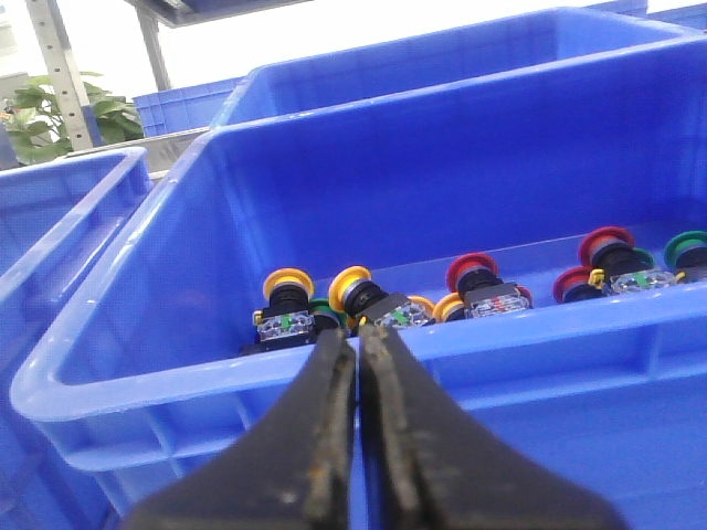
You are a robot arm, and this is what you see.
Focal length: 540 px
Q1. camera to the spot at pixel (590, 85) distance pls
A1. 0.438 metres.

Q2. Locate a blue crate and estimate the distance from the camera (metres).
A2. (529, 321), 0.170 metres

